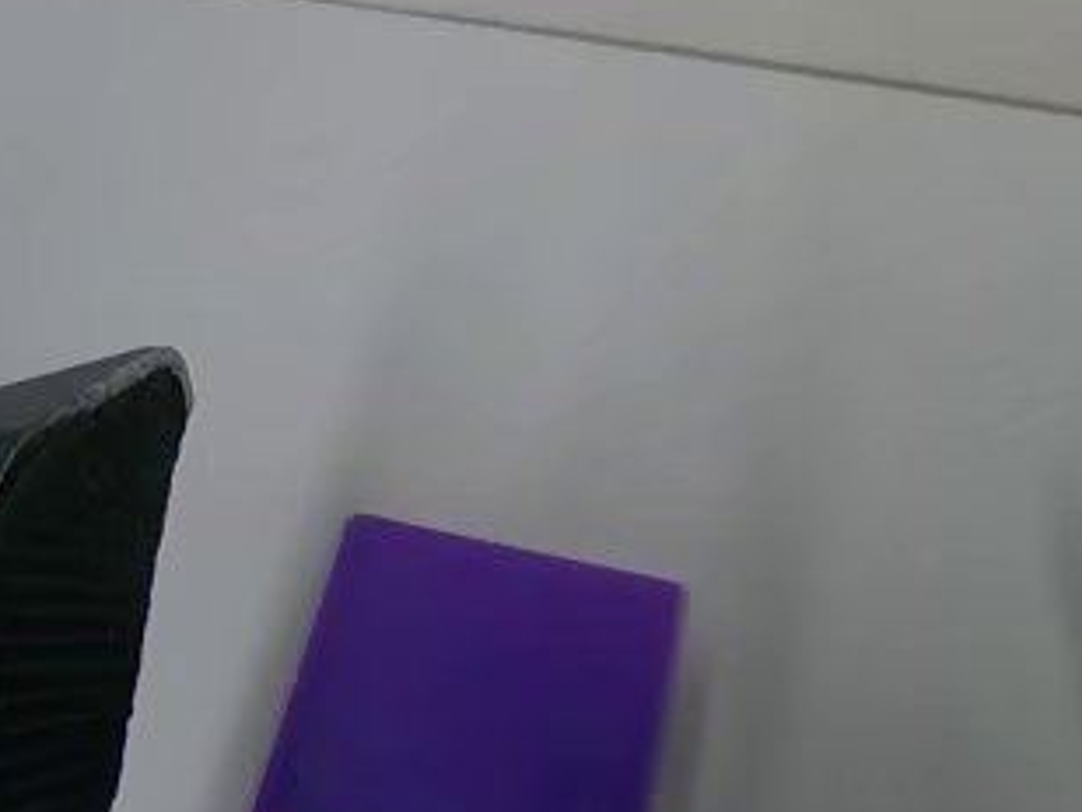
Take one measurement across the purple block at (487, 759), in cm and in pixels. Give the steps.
Real size: about 2.7 cm
Edges: (286, 716), (649, 795)
Apparent size = sqrt((649 - 286)^2 + (795 - 716)^2) = 371 px
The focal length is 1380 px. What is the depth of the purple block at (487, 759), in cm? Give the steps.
Distance from the camera = focal length * real size / apparent size = 1380 * 2.7 / 371 = 10.0 cm
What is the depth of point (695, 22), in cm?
18.6
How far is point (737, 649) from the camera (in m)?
0.126
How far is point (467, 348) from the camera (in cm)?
15.0
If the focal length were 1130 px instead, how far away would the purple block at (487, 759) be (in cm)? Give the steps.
Distance from the camera = focal length * real size / apparent size = 1130 * 2.7 / 371 = 8.2 cm
